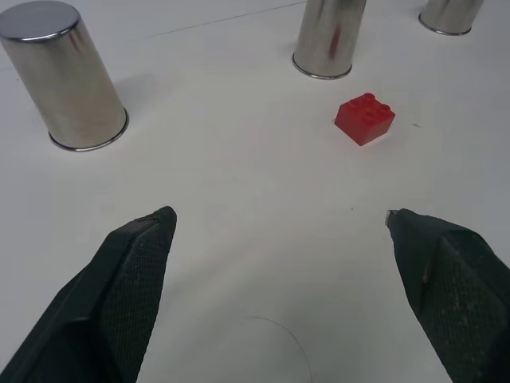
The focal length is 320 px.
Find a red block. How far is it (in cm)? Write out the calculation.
Location: (363, 119)
Edges: (347, 103), (383, 133)
Size in the image = √((383 - 347)² + (133 - 103)²) = 47 px
True size ≈ 3.8 cm
Depth = focal length · true size / size in the image = 320 · 3.8 / 47 = 25.9 cm
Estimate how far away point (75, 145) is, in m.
0.233
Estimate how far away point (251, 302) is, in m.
0.170
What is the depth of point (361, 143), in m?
0.245
